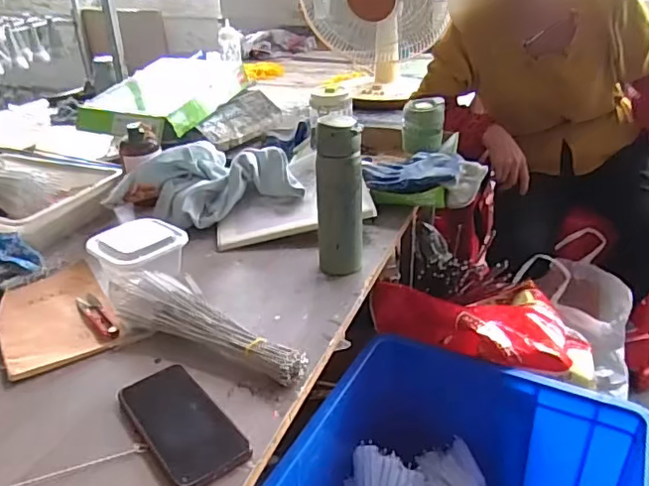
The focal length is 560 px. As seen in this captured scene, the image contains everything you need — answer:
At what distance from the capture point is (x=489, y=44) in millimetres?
1224

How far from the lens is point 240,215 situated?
973 millimetres

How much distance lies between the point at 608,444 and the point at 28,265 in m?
0.87

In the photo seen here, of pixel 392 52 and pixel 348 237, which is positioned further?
pixel 392 52

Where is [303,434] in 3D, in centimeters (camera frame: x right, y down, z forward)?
(-2.7, 24.7, 72.7)

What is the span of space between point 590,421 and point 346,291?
391 mm

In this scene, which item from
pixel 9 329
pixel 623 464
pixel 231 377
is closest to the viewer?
pixel 231 377

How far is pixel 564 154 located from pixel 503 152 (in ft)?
0.66

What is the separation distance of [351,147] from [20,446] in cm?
50.2

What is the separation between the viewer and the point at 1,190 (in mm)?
959

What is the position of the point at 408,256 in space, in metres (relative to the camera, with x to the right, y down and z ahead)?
(0.175, 0.028, 1.176)

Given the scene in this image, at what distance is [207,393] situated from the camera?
2.008ft

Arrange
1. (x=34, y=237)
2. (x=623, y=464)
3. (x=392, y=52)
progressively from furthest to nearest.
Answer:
1. (x=392, y=52)
2. (x=34, y=237)
3. (x=623, y=464)

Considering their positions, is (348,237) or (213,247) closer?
(348,237)

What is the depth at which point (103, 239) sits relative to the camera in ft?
2.69

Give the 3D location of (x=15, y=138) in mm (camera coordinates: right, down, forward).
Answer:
(-757, -257, 1384)

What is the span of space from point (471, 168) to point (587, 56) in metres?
0.44

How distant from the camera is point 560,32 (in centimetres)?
115.3

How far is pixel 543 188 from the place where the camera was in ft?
4.37

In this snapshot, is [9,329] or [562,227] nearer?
[9,329]

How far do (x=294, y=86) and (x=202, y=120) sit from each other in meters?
0.67

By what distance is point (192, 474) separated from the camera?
51.3cm

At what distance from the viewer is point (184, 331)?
2.220 feet
